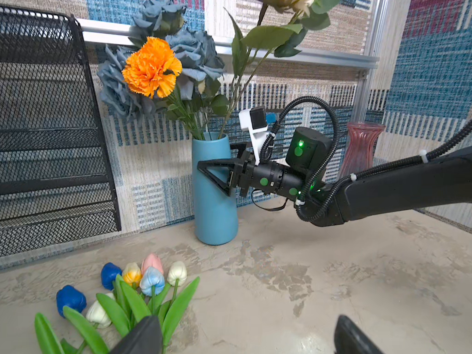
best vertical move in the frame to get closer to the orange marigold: up
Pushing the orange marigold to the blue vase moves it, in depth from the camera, farther
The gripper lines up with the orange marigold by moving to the left.
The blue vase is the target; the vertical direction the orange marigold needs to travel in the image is down.
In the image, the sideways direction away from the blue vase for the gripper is right.
